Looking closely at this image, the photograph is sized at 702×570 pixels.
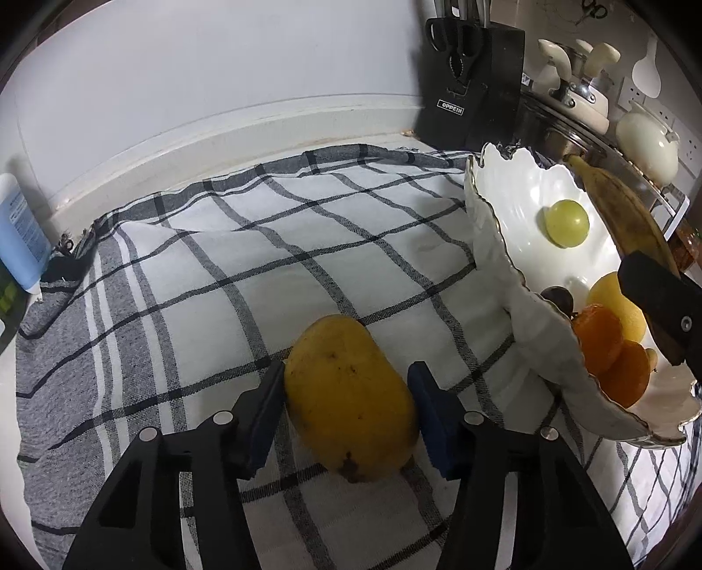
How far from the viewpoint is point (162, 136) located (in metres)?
0.195

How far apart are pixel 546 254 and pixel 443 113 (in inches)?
9.25

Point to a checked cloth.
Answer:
[246, 246]

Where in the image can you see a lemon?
(614, 303)

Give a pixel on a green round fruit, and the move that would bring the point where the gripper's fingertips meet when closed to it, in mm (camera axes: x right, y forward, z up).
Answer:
[566,222], offset (206, 54, 106)

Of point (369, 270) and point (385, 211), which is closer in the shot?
point (369, 270)

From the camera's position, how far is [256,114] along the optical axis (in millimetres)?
238

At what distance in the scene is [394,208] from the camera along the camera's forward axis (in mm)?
221

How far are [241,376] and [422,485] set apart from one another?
4.10 inches

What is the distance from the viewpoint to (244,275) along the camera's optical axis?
165mm

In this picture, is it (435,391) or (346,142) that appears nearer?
(435,391)

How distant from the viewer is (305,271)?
17.1 cm

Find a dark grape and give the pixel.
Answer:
(557,298)

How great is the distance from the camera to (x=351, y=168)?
25.2 cm

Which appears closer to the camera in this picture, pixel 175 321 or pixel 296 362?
pixel 296 362

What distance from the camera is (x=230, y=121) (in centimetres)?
22.7

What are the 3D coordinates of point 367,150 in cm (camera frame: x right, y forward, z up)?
(2.0, 25.2, 15.4)

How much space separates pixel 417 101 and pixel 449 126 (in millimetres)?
90

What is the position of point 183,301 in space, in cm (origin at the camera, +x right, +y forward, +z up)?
(-10.5, 15.0, -0.2)

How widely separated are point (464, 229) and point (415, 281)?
0.084 m

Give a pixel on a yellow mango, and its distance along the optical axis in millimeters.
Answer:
[349,399], 91 millimeters

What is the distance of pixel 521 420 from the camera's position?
0.118 meters

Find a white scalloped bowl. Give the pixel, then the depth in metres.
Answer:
[496,246], 0.109 metres
